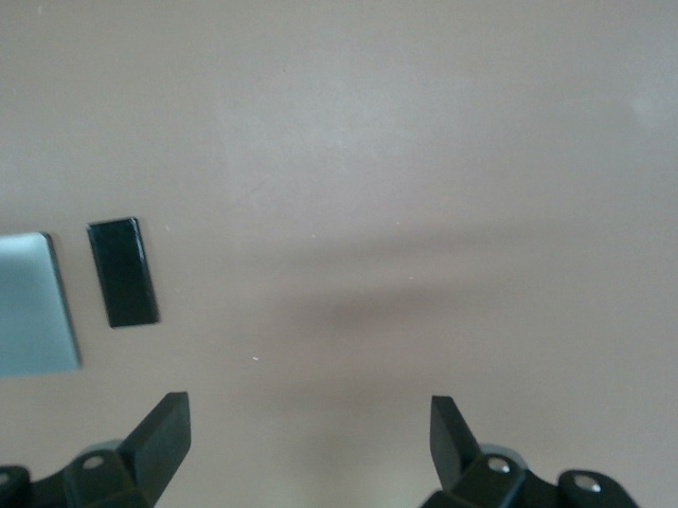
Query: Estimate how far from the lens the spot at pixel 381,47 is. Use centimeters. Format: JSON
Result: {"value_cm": 52.8}
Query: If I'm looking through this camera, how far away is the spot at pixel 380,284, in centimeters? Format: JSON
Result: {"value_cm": 58.3}
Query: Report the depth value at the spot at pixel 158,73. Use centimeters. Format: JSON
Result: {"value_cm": 54.5}
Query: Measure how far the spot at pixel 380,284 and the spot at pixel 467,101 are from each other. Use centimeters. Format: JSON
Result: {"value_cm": 27.1}
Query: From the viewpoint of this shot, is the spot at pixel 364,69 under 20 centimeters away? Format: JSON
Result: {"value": false}
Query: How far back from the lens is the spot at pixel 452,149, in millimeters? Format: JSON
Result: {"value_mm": 547}
